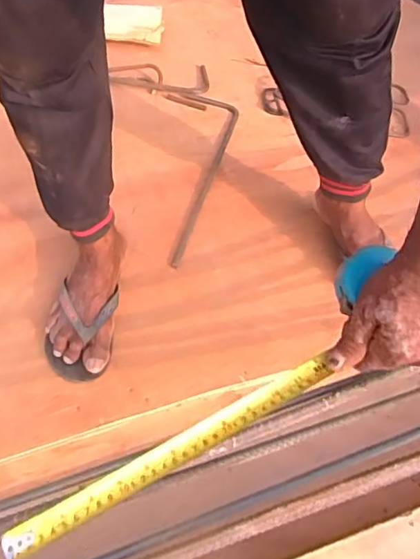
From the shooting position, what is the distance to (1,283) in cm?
81.5

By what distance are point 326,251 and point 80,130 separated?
524 millimetres

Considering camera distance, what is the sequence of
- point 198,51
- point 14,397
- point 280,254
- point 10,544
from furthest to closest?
1. point 198,51
2. point 280,254
3. point 14,397
4. point 10,544

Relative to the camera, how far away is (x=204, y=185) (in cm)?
98.1

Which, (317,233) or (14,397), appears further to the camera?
(317,233)

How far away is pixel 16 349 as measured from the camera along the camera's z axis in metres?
0.759

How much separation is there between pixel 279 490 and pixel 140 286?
1.312 feet

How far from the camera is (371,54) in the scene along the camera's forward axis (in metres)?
0.593

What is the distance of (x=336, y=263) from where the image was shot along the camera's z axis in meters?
0.924

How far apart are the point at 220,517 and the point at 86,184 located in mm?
380

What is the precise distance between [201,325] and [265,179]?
14.42 inches

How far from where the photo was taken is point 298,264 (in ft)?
3.021

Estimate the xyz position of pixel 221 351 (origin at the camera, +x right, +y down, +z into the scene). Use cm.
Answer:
(1.1, 9.8, 79.8)

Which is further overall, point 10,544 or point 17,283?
point 17,283

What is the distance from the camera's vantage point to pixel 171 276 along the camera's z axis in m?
0.858

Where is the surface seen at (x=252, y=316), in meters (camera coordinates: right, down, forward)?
(0.063, 0.050, 0.849)

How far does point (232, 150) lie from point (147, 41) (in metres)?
0.431

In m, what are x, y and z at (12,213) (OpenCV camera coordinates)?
(-0.367, -0.121, 0.897)

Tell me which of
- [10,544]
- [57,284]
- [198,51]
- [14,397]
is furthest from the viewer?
[198,51]

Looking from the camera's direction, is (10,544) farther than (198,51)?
No

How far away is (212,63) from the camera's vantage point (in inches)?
48.44

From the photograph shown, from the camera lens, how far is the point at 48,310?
79.5cm

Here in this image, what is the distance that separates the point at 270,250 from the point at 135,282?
250mm
